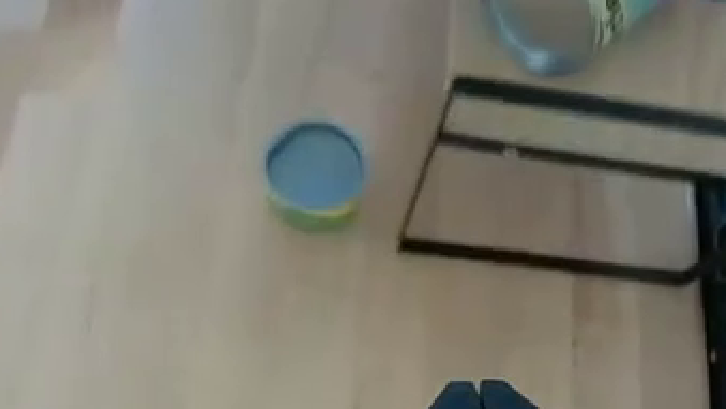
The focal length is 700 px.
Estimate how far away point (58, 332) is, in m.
0.41
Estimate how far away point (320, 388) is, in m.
0.42
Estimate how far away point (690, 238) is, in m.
0.50
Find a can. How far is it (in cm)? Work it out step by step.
Pixel: (311, 163)
Edges: (315, 120), (315, 230)
Span in the image = 230 − 120 = 110 px
Real span ≈ 7.2 cm
Depth = focal length × real span ÷ span in the image = 700 × 7.2 ÷ 110 = 45.8 cm
